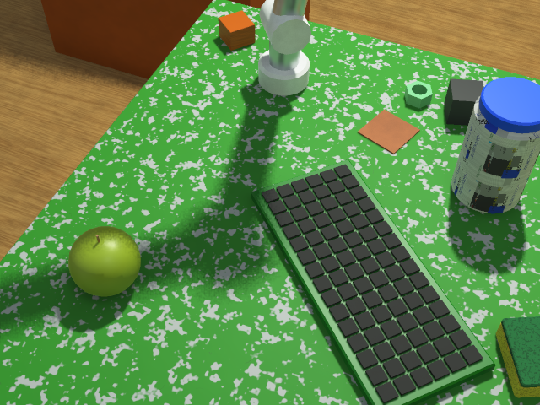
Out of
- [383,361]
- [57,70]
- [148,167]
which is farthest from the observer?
[57,70]

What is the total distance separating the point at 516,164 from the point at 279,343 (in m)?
0.32

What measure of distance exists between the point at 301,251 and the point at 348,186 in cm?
10.8

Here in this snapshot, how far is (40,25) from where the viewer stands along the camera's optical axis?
222.0 cm

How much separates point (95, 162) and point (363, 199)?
1.089 ft

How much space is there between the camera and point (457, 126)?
0.92 m

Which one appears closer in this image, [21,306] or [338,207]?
[21,306]

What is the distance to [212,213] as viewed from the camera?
81.8cm

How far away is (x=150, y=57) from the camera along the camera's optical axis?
1.98m

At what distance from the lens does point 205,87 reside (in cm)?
96.1

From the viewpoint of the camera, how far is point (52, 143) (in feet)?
6.19

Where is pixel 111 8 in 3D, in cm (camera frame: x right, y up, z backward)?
(-42.8, 52.6, -190.1)

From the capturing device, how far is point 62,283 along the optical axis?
0.76m

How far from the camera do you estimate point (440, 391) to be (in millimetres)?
668

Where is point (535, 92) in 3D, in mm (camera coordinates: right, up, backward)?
(279, 116, -739)

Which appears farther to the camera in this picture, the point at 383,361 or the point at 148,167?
the point at 148,167

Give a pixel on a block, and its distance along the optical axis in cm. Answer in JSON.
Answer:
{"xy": [236, 30], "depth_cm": 99.1}

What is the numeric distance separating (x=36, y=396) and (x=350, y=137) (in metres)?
0.48
